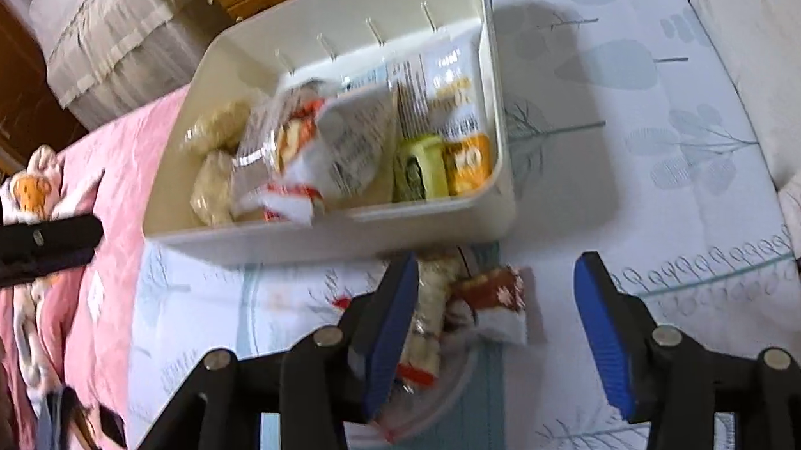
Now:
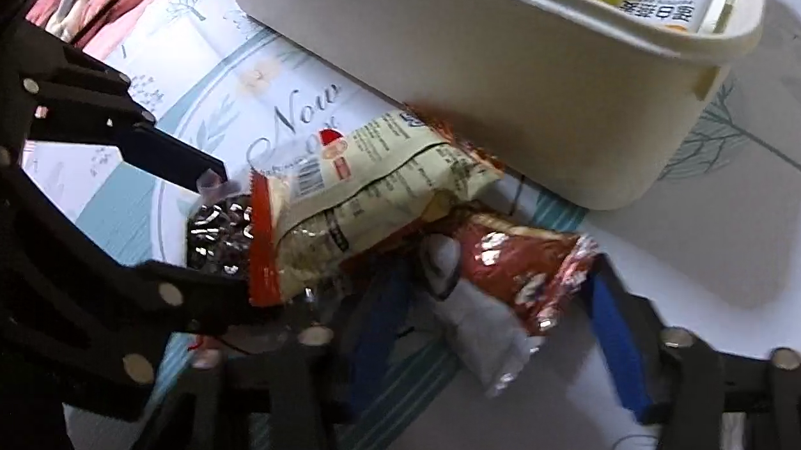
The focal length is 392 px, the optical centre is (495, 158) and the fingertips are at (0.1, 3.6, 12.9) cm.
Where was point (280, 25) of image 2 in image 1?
[258, 259]
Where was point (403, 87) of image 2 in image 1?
[371, 249]
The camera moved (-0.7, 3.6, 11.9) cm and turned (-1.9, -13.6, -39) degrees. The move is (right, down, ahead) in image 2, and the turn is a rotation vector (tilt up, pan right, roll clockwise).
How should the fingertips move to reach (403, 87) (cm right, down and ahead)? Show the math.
Same point in image 1: (371, 249)
Lens distortion: small
Corrected for the turn = (371, 249) rotated by (1.9, 13.6, 39) degrees = (438, 169)
Disparity in y = 169 - 87 = 82 px
Pixels from centre = 169 - 158 = 11 px
Depth = (focal length · move down - pixels from centre · move ahead) / disparity = (392 · 3.6 - 11 · 11.9) / 82 = (1411.2 - 130.9) / 82 = 1280.3 / 82 = 15.6 cm
Right of the camera ≈ -3.8 cm
Down from the camera ≈ -2.9 cm
From the fingertips = (right, down, depth) - fingertips = (-3.8, -2.9, 15.6) - (0.1, 3.6, 12.9) = (-3.9, -6.5, 2.7) cm
If I closed now, would that point be between the fingertips? no
